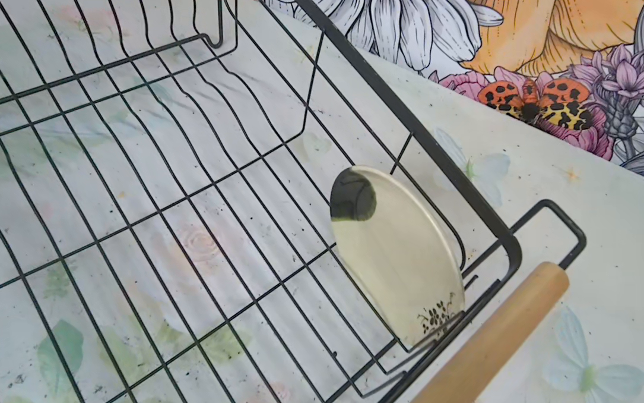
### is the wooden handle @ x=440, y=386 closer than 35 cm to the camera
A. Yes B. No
A

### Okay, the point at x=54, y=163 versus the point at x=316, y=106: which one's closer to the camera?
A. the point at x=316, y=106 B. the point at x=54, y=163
B

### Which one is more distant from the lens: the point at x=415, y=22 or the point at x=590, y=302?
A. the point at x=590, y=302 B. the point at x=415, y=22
B

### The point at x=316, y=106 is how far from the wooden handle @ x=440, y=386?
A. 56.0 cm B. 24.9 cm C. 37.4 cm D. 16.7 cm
C

